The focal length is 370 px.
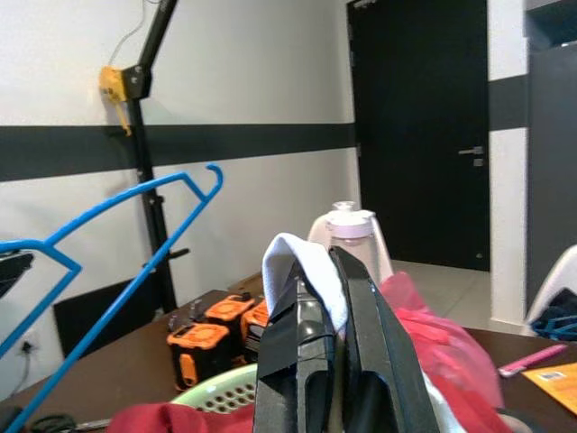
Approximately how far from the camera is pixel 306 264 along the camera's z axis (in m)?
0.089

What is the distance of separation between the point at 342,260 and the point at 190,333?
18.86 inches

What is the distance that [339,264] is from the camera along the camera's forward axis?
0.293ft

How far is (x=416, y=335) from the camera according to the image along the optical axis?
406 mm

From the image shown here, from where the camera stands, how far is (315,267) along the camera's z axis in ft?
0.289

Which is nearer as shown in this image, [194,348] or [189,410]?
[189,410]

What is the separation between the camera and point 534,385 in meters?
0.442

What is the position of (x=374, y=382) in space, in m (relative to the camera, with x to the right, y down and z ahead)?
(0.015, 0.030, 0.063)

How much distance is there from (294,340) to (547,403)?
1.614 ft

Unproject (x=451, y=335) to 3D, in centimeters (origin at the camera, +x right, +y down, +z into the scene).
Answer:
(18.2, 13.9, 40.1)

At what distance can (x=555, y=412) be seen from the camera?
0.396 m

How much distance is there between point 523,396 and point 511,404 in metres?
0.022

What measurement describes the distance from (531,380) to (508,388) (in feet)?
0.119

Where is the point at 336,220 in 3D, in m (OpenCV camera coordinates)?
(0.073, 0.016, 0.540)

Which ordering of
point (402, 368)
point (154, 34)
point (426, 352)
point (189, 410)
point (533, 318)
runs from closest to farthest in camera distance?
point (402, 368) < point (189, 410) < point (426, 352) < point (533, 318) < point (154, 34)

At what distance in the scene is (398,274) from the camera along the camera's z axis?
18.00 inches

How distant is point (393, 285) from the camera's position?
45.2 cm

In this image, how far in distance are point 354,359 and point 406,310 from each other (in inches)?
15.86

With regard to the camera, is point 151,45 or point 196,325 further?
point 151,45

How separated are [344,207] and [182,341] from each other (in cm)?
29.7

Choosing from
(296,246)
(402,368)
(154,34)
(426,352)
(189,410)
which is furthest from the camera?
(154,34)

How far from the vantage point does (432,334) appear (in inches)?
15.87

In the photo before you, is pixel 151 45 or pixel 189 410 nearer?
pixel 189 410
